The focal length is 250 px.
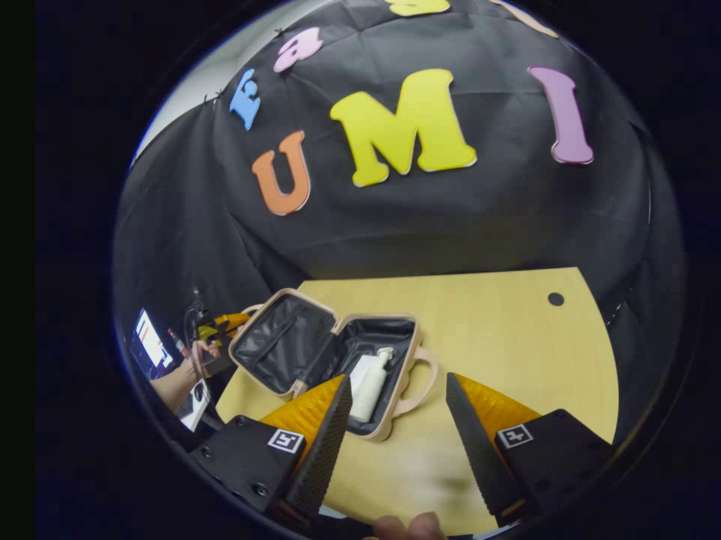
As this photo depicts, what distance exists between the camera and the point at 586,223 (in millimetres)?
493

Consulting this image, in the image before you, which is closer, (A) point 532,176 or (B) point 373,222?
(A) point 532,176

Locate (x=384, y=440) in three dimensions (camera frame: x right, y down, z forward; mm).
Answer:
(36, 399, 393)

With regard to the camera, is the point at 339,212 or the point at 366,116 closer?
the point at 366,116

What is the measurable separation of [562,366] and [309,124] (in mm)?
1035

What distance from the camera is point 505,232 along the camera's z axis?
641 millimetres

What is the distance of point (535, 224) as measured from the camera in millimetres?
580

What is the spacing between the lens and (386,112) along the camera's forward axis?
552 millimetres

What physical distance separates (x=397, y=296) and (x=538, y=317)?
45.4cm

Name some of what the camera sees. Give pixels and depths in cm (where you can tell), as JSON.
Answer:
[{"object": "lid", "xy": [276, 343]}, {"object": "white pump bottle", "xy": [369, 381], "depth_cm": 47.9}, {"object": "wooden table", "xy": [508, 337], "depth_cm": 50.2}]

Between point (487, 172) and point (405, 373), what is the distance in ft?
1.988

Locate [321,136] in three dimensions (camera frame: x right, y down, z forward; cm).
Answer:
(-13.7, -48.5, 67.9)

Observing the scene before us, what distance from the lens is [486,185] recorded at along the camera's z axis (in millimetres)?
577

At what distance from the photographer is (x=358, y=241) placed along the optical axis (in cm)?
88.1

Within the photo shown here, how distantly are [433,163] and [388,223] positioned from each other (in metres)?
0.268

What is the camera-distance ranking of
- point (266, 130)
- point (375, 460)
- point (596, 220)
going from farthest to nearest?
point (266, 130) → point (596, 220) → point (375, 460)

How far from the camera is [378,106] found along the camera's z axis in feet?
1.793

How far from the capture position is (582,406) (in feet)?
0.836
